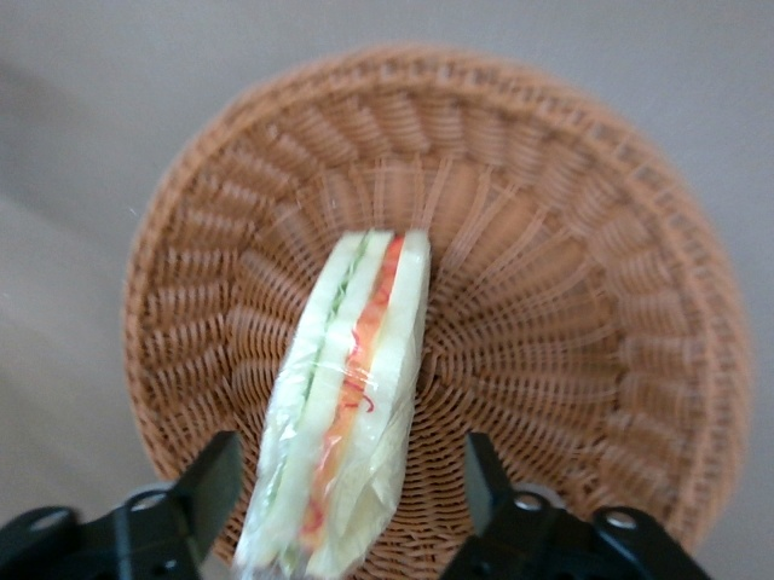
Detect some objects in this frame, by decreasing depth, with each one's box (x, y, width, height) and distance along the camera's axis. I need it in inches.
1. brown wicker basket: [125, 47, 626, 532]; 9.1 in
2. wrapped sandwich: [233, 231, 196, 349]; 6.7 in

